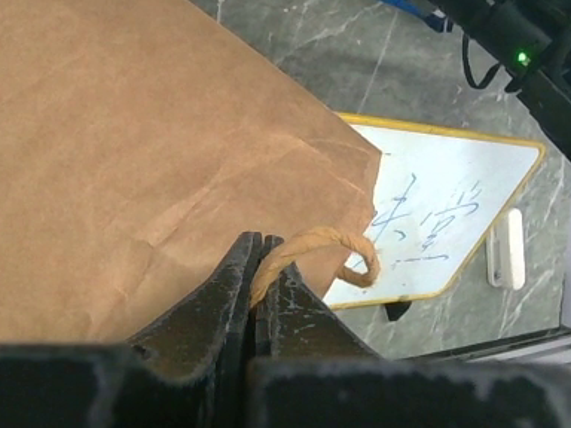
How much distance lies between the white eraser block near column 501, row 247 and the spot at column 449, row 176, point to point? Roughly is fine. Reply in plain English. If it isn't there, say "absent". 25cm or so.
Would you say the spot at column 246, row 272 lies more than 6.7cm from where the camera is? Yes or no? yes
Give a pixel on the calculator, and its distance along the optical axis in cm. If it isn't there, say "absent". absent
nearer the camera? the spot at column 86, row 406 or the spot at column 357, row 294
Reply in plain English. The spot at column 86, row 406, I think.
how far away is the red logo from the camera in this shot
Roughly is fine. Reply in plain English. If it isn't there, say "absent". absent
